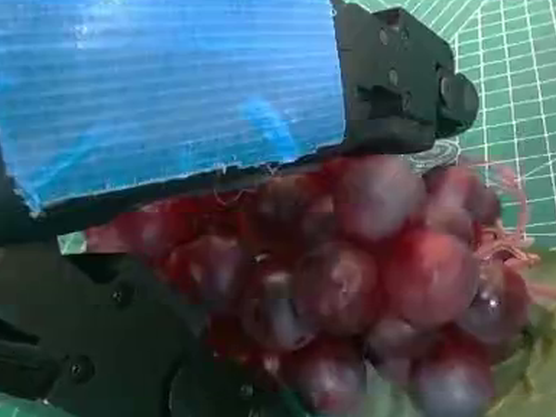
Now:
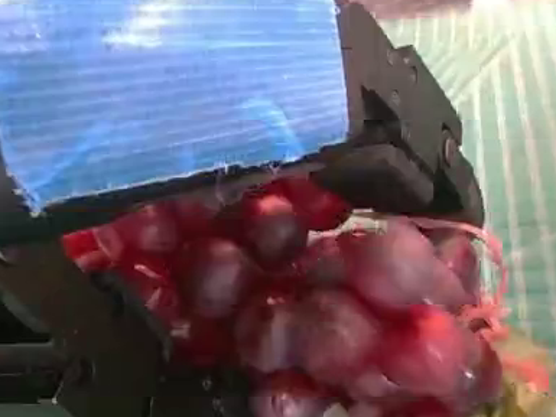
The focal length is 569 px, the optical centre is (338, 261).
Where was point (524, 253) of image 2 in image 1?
[537, 176]
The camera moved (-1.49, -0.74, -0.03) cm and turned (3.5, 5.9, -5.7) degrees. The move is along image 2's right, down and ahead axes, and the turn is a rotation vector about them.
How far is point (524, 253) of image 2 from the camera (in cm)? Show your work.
Match in image 1: (537, 176)
Lens distortion: small
Without the rotation = (537, 176) rotated by (-3.5, -5.9, 5.7) degrees = (478, 230)
Parallax in x = 478 − 524 = -46 px
Pixels from centre = 478 − 338 = 140 px
Depth = (focal length × move right − pixels from centre × move ahead) ÷ parallax = (569 × (-1.49) − 140 × (-0.03)) ÷ (-46) = (-847.81 − (-4.2)) ÷ (-46) = -843.61 ÷ (-46) = 18.3 cm
